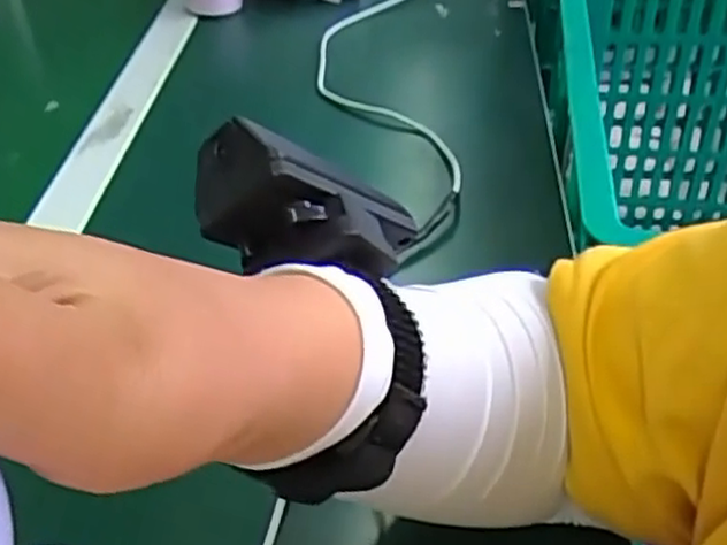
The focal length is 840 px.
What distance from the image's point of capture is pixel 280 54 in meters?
0.823

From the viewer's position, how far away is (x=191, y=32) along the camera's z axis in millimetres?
811

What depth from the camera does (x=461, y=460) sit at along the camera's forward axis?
26.1 centimetres

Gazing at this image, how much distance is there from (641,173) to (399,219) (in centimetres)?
68.5

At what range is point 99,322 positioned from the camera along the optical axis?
12.5 centimetres

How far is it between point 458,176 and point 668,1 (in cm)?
34.8

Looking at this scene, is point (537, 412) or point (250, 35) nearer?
point (537, 412)

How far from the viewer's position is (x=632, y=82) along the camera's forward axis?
80.6cm

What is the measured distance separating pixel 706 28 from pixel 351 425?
68.4cm

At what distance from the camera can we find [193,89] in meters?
0.809

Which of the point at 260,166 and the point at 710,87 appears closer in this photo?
the point at 260,166

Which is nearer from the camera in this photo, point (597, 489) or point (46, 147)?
point (597, 489)

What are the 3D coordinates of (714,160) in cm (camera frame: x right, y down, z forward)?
(34.3, -11.0, 85.7)

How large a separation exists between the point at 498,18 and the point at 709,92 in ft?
0.716

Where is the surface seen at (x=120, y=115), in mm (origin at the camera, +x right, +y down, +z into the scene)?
(-192, -124, 643)

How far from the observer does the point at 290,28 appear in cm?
81.6

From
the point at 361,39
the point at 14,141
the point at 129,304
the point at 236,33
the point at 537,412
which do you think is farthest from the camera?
the point at 14,141

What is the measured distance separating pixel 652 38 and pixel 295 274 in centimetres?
66.4

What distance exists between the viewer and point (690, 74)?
0.800 m

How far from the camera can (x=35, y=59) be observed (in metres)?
1.472

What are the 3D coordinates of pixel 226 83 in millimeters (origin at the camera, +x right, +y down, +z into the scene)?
(-138, -189, 827)

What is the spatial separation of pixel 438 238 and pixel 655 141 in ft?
1.438

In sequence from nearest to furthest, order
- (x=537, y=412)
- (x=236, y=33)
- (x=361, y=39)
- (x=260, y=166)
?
(x=260, y=166)
(x=537, y=412)
(x=361, y=39)
(x=236, y=33)
